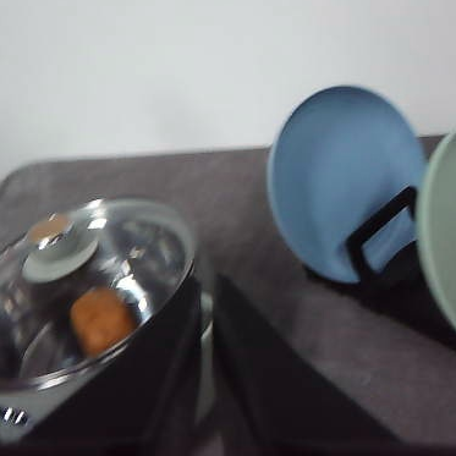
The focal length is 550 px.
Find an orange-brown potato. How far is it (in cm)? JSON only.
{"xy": [100, 318], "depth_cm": 50.7}
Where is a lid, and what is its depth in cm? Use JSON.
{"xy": [11, 339], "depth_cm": 53.4}
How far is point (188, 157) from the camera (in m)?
0.963
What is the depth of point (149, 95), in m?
0.955
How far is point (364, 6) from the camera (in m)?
0.723
